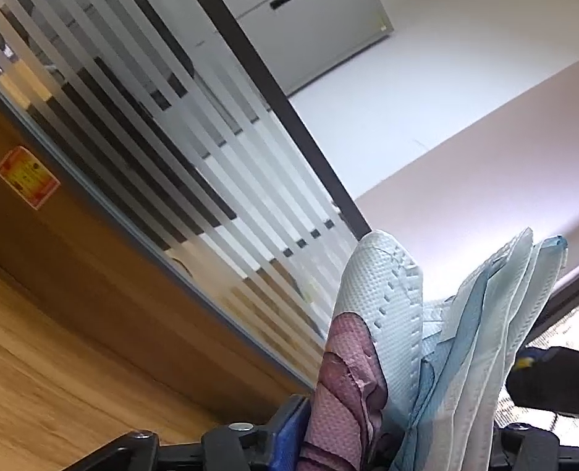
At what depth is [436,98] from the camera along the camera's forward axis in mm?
1583

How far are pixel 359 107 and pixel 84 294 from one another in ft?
5.00

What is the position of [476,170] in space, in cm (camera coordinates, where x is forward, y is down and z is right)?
(149.3, -23.5, 63.3)

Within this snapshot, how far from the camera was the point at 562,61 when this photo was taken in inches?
54.58

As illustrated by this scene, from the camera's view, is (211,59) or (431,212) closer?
(211,59)

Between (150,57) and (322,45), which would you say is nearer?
(150,57)

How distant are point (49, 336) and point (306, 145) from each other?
0.35m

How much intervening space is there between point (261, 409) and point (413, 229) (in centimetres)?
100.7

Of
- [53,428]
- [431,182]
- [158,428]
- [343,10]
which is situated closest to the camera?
[53,428]

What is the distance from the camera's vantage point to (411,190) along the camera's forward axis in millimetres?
1461

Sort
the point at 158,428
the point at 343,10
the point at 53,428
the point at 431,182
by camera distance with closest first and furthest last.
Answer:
the point at 53,428
the point at 158,428
the point at 431,182
the point at 343,10

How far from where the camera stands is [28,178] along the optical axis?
1.361 feet

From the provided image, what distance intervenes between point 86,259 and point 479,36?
1.88 metres

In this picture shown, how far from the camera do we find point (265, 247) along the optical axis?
558 millimetres

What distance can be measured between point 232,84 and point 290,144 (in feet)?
0.31

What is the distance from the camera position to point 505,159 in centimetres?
149.9

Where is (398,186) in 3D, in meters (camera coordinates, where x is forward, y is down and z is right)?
(1.444, -0.161, 0.345)

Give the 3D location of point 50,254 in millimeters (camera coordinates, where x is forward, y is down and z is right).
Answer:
(465, 12, -268)

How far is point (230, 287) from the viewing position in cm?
57.3

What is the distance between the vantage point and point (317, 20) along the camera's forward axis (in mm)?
2080

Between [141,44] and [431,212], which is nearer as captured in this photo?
[141,44]

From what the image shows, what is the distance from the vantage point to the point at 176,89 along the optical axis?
1.397 feet

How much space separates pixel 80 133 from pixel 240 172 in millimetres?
179
